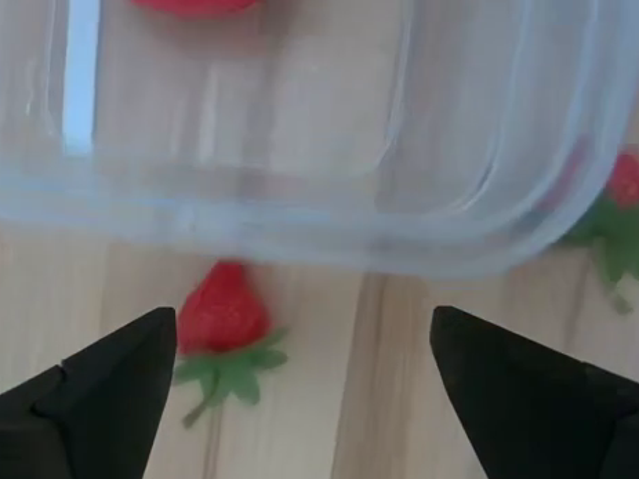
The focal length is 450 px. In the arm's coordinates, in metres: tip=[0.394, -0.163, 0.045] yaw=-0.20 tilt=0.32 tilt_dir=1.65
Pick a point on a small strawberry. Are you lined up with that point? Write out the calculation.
Small strawberry: pixel (228, 340)
Going straight down, the gripper lands at: (308, 302)
Gap right in the picture ≈ -0.028 m
Gap up in the picture ≈ -0.014 m
Picture right, in the arm's axes = (cos(yaw), sin(yaw)) = (cos(-0.20), sin(-0.20)) = (0.980, -0.199)
Picture up, in the arm's axes = (-sin(yaw), cos(yaw)) = (0.199, 0.980)
Move = gap right × picture right + gap up × picture up = -0.028 × (0.980, -0.199) + (-0.014) × (0.199, 0.980) = (-0.030, -0.008) m
Target = tip + move = (0.394, -0.163) + (-0.030, -0.008) = (0.364, -0.171) m
Length of the move = √((-0.030)² + (-0.008)²) = 0.031 m
Lined up (within 0.02 m)? 0.031 ≥ 0.02, so no
